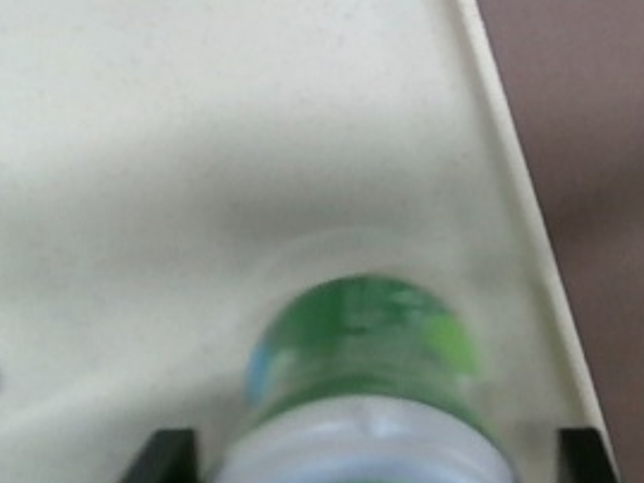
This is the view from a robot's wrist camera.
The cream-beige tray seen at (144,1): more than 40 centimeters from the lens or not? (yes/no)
No
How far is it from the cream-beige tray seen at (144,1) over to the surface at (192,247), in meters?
0.05 meters
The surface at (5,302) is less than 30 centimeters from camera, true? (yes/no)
Yes
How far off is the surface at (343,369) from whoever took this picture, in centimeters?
16 centimeters
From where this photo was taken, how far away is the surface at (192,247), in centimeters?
21 centimeters
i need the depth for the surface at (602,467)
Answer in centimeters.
13 centimeters
